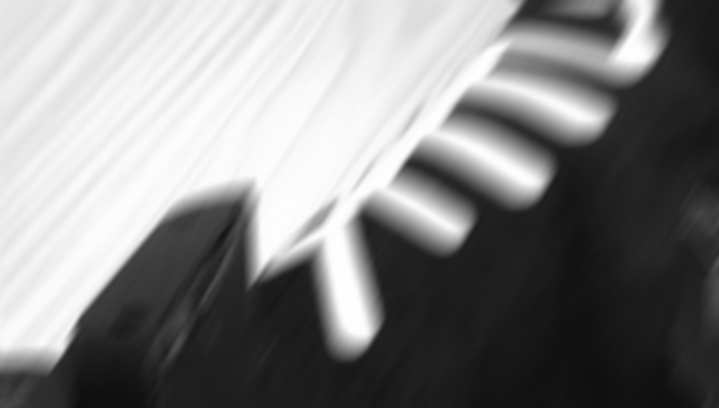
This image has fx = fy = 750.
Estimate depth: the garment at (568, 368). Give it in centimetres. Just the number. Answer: 15.4
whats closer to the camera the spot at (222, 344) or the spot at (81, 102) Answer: spot at (222, 344)
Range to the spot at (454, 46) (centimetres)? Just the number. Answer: 26.4
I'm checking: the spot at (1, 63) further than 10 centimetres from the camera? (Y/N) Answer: Y
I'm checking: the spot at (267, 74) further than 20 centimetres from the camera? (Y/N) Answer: Y
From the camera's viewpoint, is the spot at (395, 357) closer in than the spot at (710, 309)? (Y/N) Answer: N
